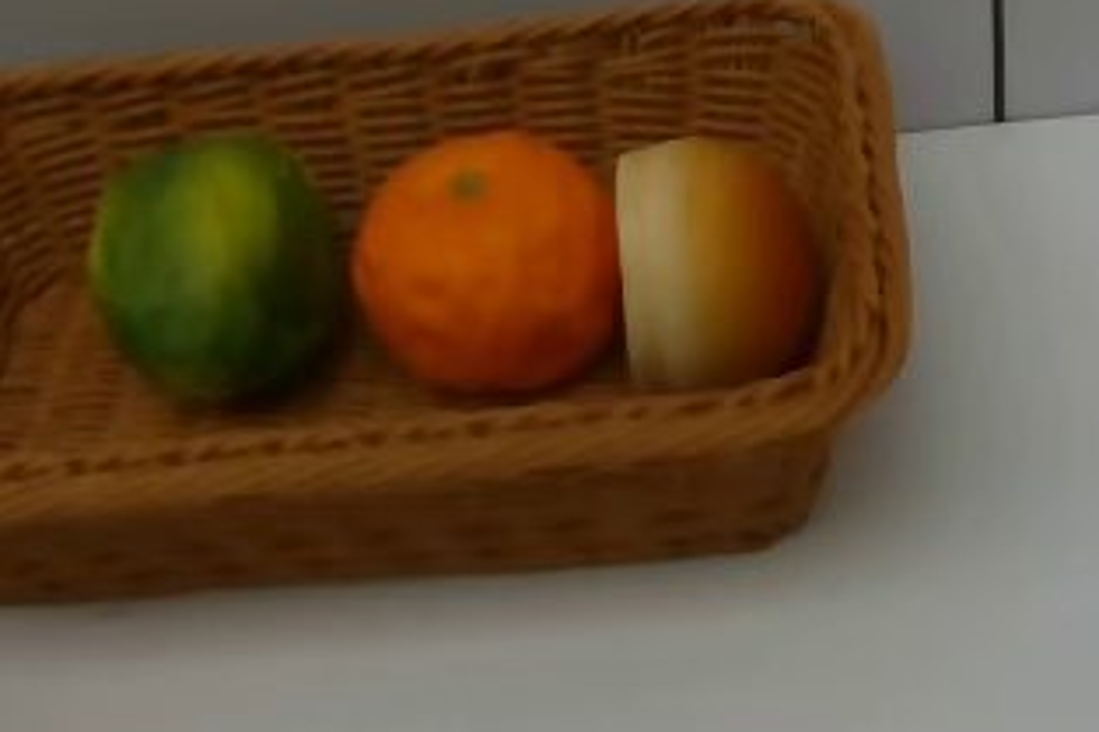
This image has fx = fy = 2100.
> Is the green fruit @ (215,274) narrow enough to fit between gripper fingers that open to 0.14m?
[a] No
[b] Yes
[b]
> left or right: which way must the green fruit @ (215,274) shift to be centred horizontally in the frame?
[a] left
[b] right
[b]
